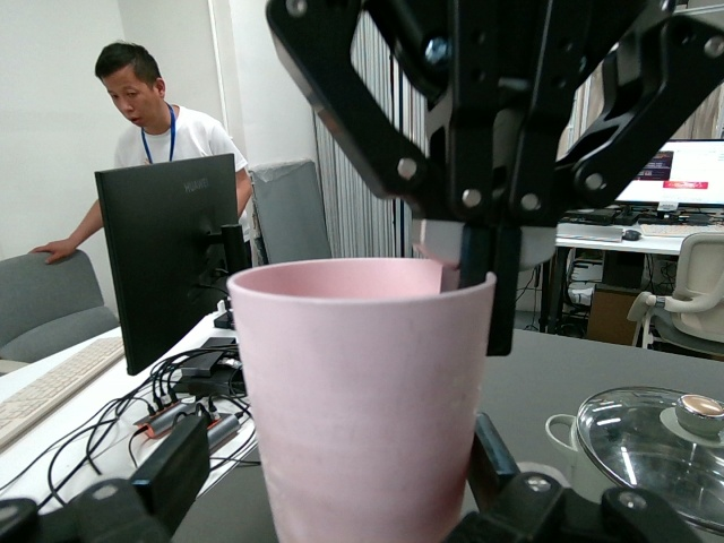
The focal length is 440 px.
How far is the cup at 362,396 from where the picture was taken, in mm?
It's about 99 millimetres away.
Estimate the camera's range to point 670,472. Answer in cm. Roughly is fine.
Depth: 45 centimetres.
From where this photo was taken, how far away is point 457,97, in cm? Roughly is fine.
12 centimetres or so.
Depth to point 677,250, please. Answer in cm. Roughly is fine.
Roughly 177 centimetres from the viewpoint.
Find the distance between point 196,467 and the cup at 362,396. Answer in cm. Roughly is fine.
About 8 centimetres, straight-line.
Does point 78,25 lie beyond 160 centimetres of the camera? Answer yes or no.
Yes
